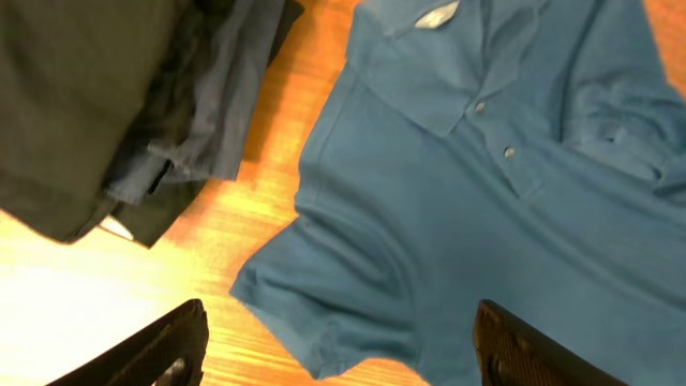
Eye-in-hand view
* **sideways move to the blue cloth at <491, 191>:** Right: 16 cm.
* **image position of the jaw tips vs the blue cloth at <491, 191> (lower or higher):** Lower.
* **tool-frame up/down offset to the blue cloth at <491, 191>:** Down: 9 cm.
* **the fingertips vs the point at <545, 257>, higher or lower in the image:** Lower.
